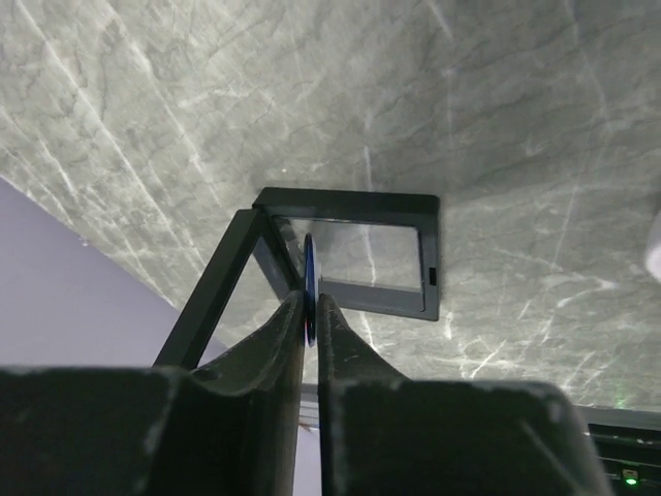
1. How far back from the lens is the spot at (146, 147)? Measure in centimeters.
16.1 cm
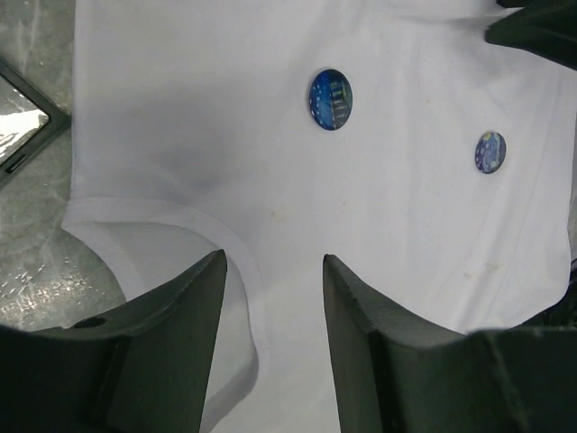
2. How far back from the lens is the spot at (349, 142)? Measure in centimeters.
28.4 cm
